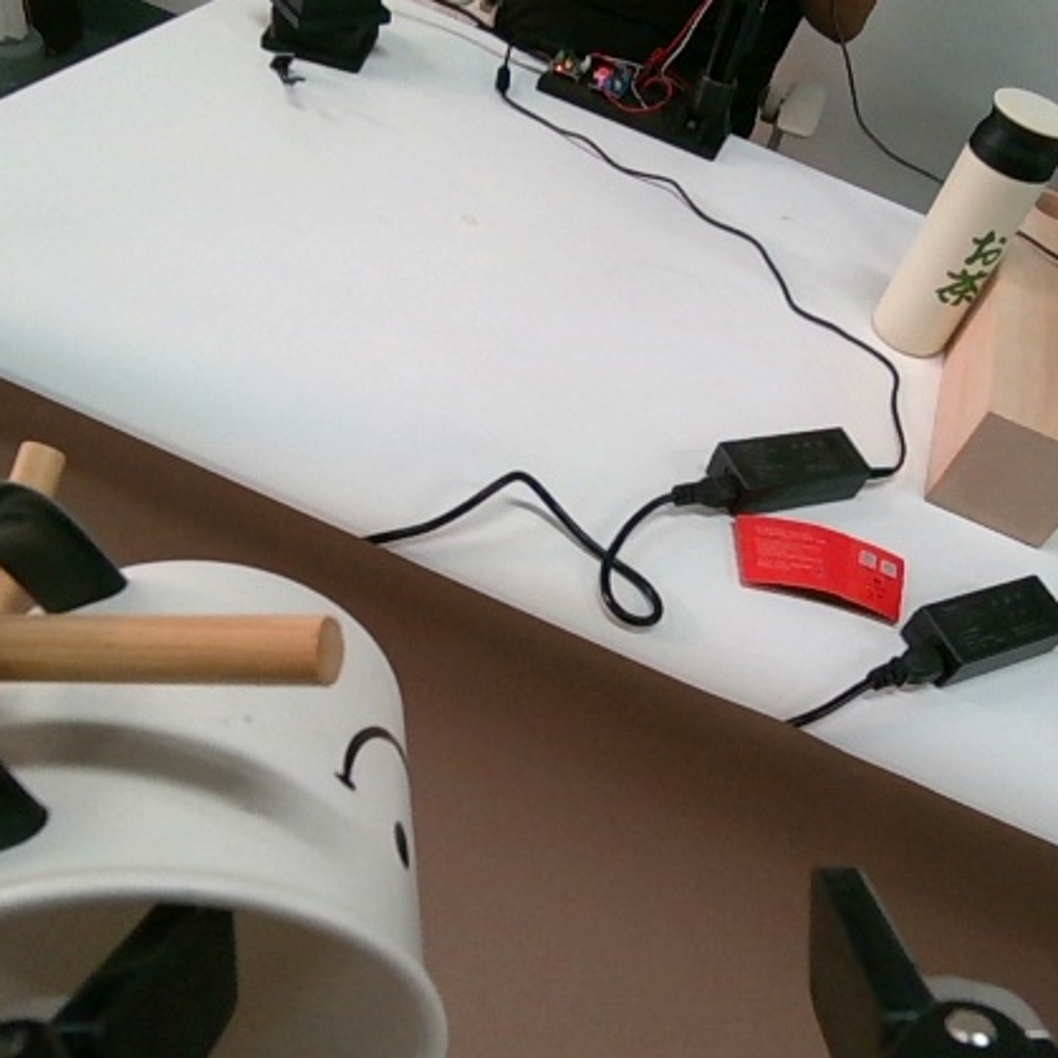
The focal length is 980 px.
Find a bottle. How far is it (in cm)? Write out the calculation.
Pixel: (1003, 165)
Endpoints: (934, 201), (1005, 244)
Span in pixels = sqrt((1005 - 934)^2 + (244 - 201)^2) = 83 px
True span: about 6.5 cm
Depth = focal length * true span / span in pixels = 980 * 6.5 / 83 = 76.7 cm
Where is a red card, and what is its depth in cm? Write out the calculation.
Pixel: (778, 551)
Endpoints: (737, 542), (903, 587)
Span in pixels = sqrt((903 - 737)^2 + (587 - 542)^2) = 172 px
True span: about 11.5 cm
Depth = focal length * true span / span in pixels = 980 * 11.5 / 172 = 65.5 cm
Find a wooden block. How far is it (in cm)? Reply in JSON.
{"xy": [1021, 448], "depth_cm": 66.8}
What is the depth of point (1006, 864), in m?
0.53
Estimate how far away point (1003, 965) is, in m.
0.49
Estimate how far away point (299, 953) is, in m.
0.17
